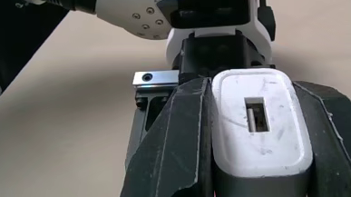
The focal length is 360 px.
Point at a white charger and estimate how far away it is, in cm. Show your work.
Location: (257, 130)
Edge pixels: (218, 166), (311, 163)
Size in the image = √((311 − 218)² + (166 − 163)²) = 93 px
Actual size ≈ 2.0 cm
Distance from the camera = focal length × actual size / size in the image = 360 × 2.0 / 93 = 7.7 cm
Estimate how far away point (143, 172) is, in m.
0.062
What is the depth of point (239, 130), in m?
0.084
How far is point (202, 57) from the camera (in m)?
0.190
